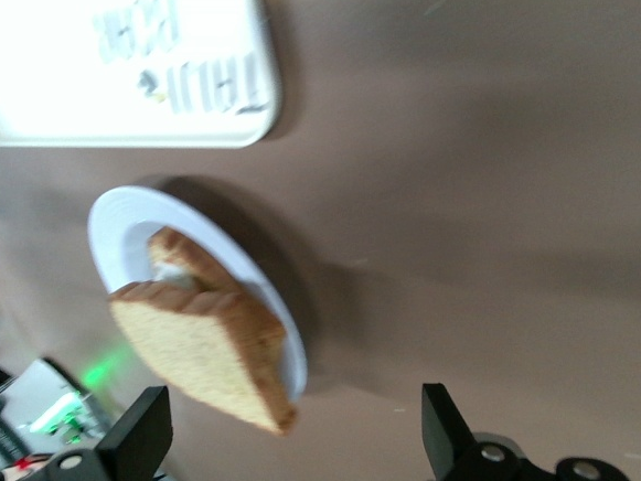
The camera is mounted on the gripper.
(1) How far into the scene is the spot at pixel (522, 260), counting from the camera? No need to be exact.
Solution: 20 cm or so.
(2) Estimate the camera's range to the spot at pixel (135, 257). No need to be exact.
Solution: That's 38 cm.
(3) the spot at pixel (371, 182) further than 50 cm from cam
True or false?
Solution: false
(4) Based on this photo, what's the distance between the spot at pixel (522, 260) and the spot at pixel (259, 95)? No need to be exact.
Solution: It comes to 16 cm.
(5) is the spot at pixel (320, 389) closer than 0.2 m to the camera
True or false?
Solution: false
